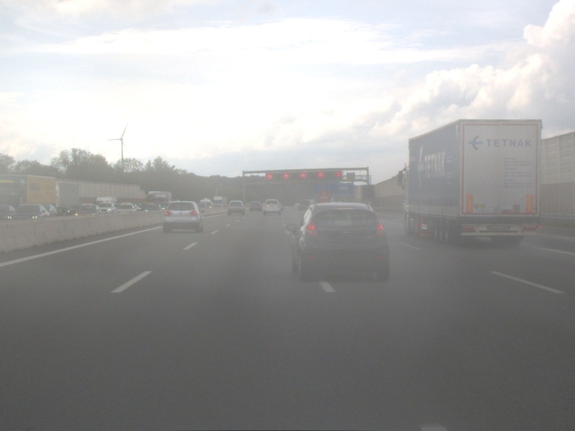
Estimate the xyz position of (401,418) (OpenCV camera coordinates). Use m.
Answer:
(0.79, 1.40, 8.56)

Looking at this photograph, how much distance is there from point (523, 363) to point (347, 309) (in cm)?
563

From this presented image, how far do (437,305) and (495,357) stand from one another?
557 cm

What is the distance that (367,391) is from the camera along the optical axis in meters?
9.72

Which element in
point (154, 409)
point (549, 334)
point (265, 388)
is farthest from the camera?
point (549, 334)

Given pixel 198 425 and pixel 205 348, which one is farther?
pixel 205 348

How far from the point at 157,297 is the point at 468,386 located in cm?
980

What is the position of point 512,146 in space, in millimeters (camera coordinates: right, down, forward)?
(6789, -2069, 37261)

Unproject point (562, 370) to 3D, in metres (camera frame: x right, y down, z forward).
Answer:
(2.45, 1.37, 11.04)

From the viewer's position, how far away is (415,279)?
23.6 m

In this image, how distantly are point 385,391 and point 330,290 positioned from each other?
432 inches

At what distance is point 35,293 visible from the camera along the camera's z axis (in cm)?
1958

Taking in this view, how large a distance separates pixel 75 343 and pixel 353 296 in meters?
7.32

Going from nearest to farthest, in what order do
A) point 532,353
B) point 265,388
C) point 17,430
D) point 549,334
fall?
1. point 17,430
2. point 265,388
3. point 532,353
4. point 549,334

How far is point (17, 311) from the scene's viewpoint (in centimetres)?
1653

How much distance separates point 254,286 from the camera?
21720 millimetres

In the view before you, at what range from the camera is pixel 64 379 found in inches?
407

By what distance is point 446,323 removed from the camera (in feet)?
49.8

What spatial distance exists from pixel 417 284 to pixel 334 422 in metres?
14.0

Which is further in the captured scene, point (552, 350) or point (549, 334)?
point (549, 334)

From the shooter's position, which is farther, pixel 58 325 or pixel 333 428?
pixel 58 325

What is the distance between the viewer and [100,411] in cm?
873

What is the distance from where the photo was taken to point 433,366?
11.3 m
